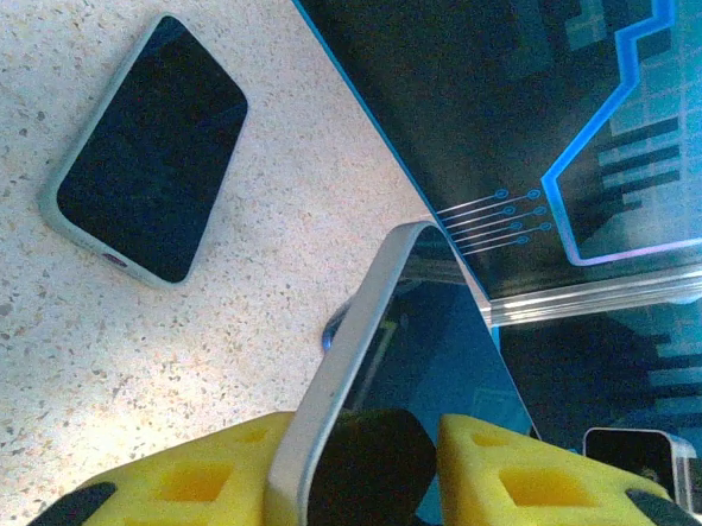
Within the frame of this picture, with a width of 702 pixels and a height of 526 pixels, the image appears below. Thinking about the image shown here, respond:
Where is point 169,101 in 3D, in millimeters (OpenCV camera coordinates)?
(-97, -86, 249)

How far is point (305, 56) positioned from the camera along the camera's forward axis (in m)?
0.412

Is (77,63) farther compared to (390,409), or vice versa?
(77,63)

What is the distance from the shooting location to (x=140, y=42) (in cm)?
24.3

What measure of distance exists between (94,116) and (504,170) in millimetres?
506

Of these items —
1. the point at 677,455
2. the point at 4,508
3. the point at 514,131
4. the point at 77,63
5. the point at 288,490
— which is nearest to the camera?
the point at 288,490

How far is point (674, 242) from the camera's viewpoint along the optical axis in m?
0.670

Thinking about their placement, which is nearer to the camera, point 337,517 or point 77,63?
point 337,517

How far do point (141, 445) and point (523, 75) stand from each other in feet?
1.602

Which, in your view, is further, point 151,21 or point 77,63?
point 151,21

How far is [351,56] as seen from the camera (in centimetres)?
49.9

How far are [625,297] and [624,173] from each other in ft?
0.839

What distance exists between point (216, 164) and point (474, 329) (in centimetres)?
19.4

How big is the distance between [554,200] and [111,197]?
57.8cm

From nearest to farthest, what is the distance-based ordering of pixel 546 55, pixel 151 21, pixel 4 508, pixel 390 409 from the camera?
pixel 390 409
pixel 4 508
pixel 151 21
pixel 546 55

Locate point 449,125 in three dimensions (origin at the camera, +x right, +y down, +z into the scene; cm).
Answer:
(11.9, -16.5, 55.4)

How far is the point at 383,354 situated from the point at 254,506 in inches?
1.45

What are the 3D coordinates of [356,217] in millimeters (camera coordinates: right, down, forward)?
(6, -42, 433)

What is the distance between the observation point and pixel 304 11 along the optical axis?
45.9cm

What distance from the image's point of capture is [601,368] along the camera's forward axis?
2.361ft

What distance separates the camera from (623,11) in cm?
42.9

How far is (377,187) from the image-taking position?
19.16 inches

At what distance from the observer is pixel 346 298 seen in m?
0.385
